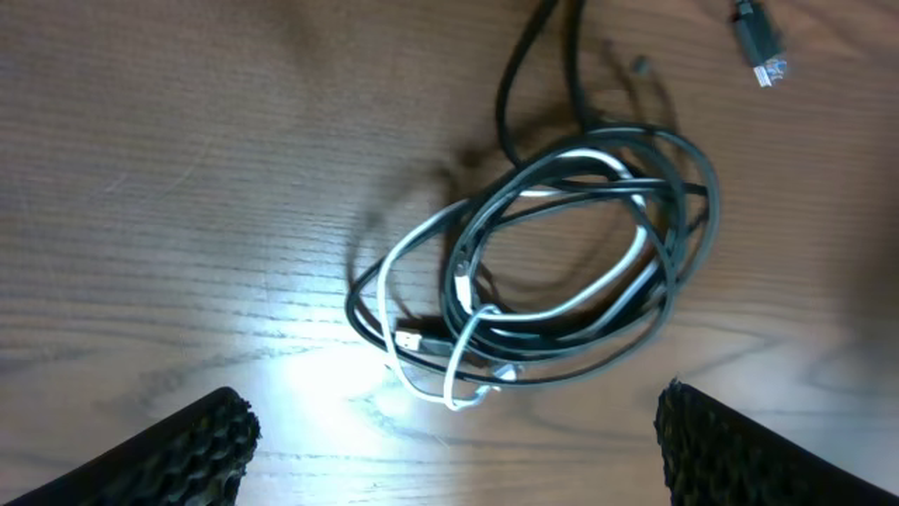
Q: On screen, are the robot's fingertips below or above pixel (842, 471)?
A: The robot's fingertips appear above pixel (842, 471) in the picture.
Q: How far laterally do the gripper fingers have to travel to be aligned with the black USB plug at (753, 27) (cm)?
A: From here, 14.9 cm to the right.
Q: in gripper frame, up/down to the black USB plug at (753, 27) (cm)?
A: Jog 7.4 cm up.
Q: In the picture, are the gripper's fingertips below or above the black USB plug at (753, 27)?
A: In the picture, the gripper's fingertips are below the black USB plug at (753, 27).
